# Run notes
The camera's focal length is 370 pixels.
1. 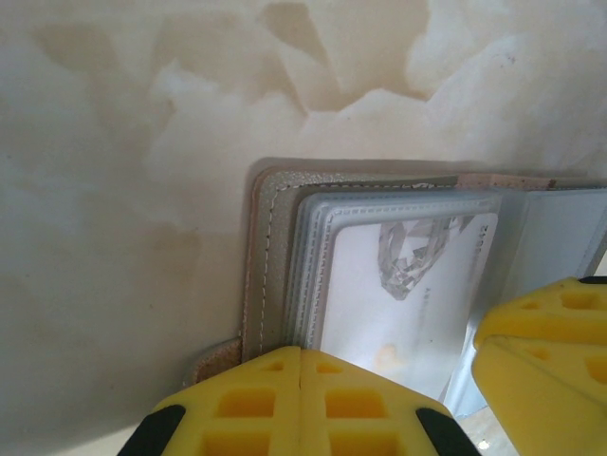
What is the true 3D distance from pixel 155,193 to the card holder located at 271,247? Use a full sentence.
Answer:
Measured in 3D, the distance from pixel 155,193 to the card holder located at 271,247 is 2.7 centimeters.
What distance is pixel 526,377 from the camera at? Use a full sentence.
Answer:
The picture puts pixel 526,377 at a depth of 9.2 centimeters.
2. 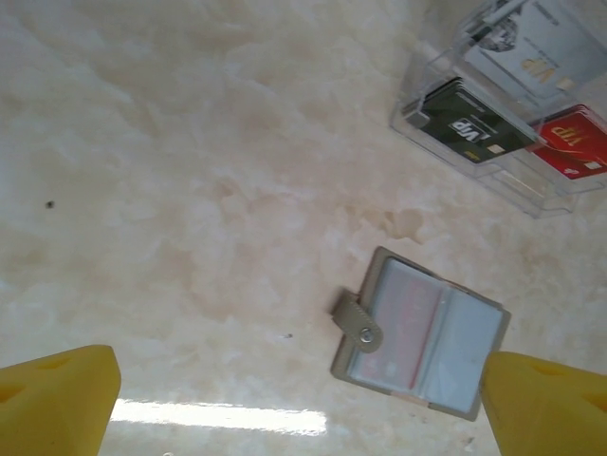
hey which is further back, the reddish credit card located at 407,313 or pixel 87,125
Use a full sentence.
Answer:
Seen from the camera, of the reddish credit card located at 407,313 and pixel 87,125 the further one is the reddish credit card located at 407,313.
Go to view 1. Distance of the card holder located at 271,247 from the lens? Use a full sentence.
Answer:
The card holder located at 271,247 is at a depth of 8.3 centimeters.
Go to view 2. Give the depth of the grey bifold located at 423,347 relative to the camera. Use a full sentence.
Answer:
Measured from the camera, the grey bifold located at 423,347 is 30.1 centimeters away.
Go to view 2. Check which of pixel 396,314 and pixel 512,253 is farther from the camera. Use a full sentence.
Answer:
Of the two, pixel 396,314 and pixel 512,253, the farther is pixel 512,253.
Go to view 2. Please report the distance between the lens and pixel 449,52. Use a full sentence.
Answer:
The range from the camera to pixel 449,52 is 31.7 centimeters.
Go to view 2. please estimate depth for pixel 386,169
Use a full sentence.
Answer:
From the lens, pixel 386,169 is about 29.4 centimeters away.
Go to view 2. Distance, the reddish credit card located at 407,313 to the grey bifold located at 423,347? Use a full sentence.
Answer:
The segment joining the reddish credit card located at 407,313 and the grey bifold located at 423,347 has a length of 3.3 centimeters.
